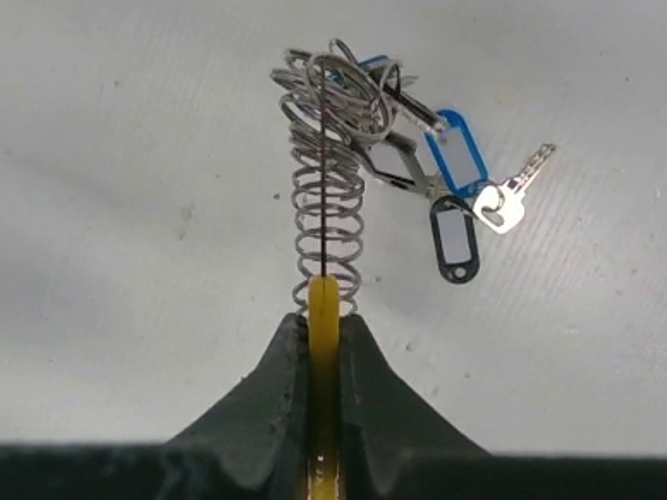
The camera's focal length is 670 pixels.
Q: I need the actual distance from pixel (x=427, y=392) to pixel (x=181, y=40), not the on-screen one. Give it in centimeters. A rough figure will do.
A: 24 centimeters
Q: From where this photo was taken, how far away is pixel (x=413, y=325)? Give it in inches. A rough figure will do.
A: 15 inches
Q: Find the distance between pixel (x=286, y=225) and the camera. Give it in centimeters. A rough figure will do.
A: 38 centimeters
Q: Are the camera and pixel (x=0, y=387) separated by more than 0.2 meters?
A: yes
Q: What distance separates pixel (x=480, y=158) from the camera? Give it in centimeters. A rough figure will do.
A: 35 centimeters
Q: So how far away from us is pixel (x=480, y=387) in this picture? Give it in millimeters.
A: 378 millimeters
